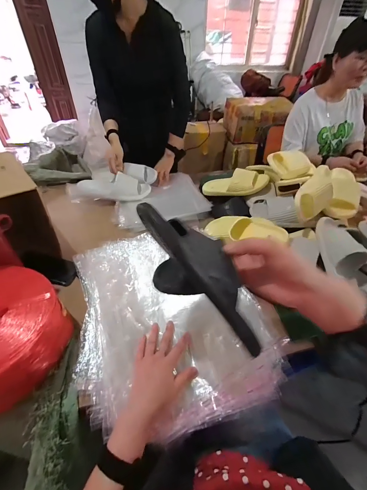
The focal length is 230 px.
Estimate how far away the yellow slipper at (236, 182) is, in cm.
88.7
